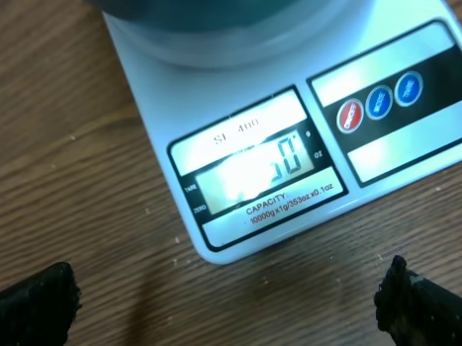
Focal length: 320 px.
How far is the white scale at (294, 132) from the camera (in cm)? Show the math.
Physical span ~ 15.1 cm
Opposite edges: (153, 145), (455, 20)
Apparent span = sqrt((455 - 153)**2 + (145 - 20)**2) = 327 px
Distance = focal length * physical span / apparent span = 320 * 15.1 / 327 = 14.8 cm
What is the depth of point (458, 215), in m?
0.15
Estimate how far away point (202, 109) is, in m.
0.15
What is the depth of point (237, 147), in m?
0.15
